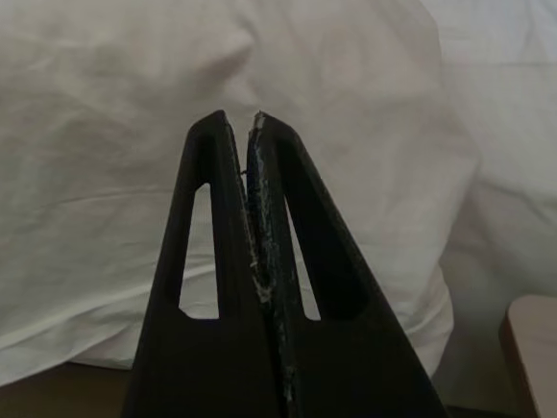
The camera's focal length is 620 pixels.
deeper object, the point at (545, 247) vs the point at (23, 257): the point at (545, 247)
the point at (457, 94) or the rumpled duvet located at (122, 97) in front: the rumpled duvet located at (122, 97)
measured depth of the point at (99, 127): 11.3 in
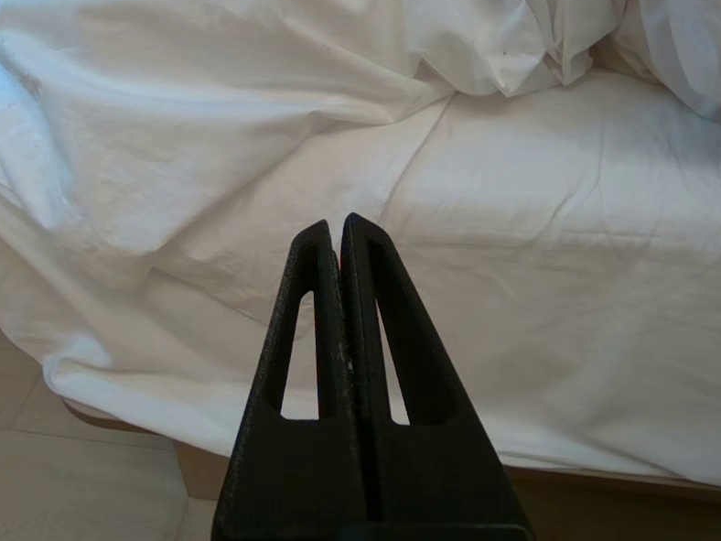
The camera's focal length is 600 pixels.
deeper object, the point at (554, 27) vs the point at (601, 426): the point at (601, 426)
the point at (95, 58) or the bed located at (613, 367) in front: the point at (95, 58)
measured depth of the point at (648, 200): 16.1 in
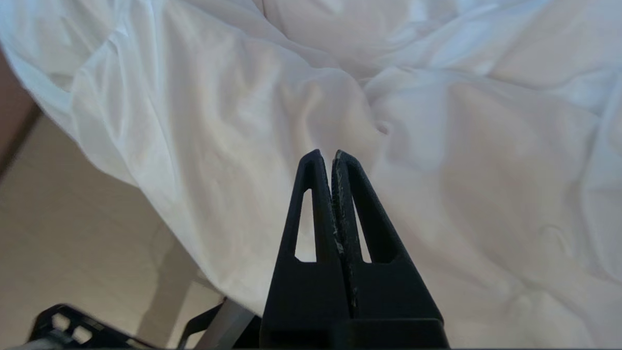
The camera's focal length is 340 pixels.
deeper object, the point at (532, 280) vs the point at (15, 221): the point at (15, 221)
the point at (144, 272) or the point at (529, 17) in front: the point at (529, 17)
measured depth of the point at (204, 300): 41.4 in
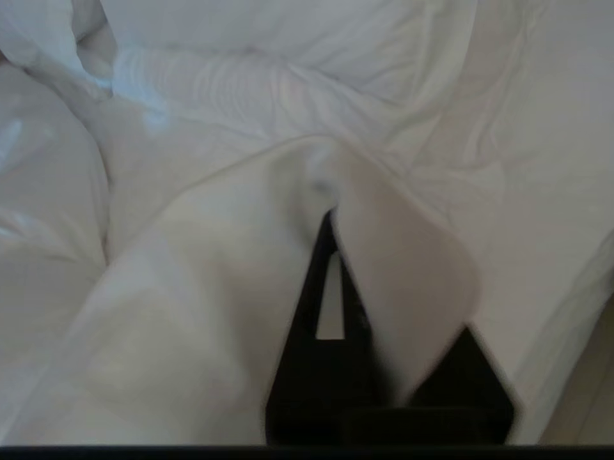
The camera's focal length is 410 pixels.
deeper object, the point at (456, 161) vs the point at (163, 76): the point at (163, 76)
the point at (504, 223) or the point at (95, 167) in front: the point at (504, 223)
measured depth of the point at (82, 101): 37.7 in
